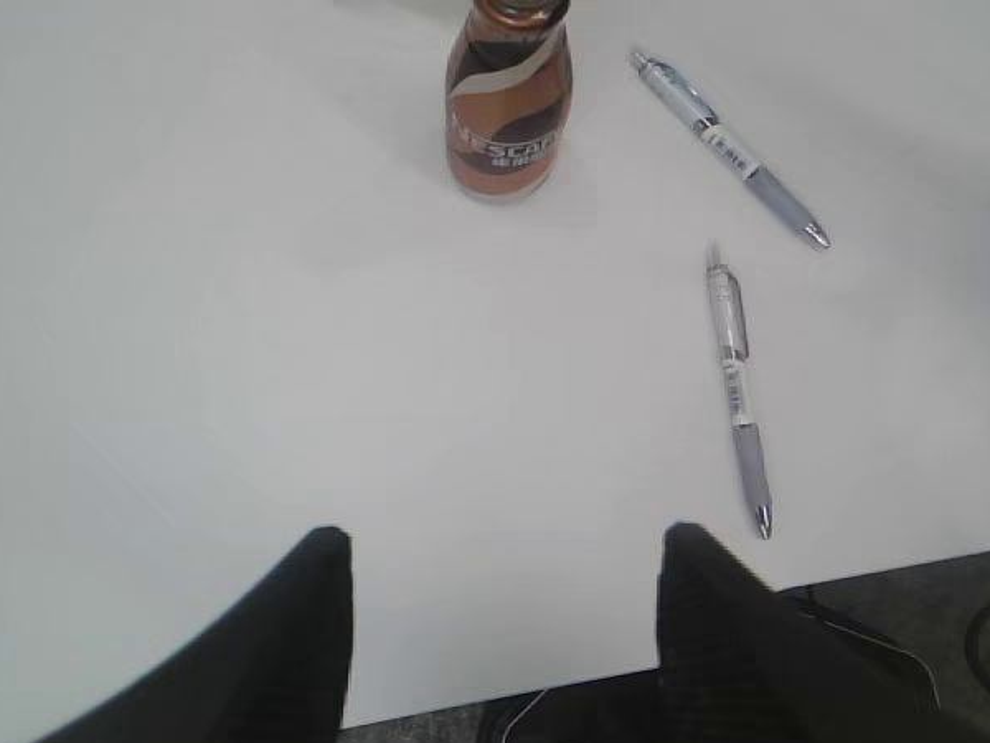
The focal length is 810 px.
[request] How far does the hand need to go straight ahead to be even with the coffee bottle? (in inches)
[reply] about 9.4 inches
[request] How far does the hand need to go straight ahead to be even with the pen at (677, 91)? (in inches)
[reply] about 14.4 inches
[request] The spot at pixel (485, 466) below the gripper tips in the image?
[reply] no
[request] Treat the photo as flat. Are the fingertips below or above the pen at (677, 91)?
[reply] below
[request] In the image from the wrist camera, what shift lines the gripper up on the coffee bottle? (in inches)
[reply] right: 0.1 inches / up: 2.7 inches
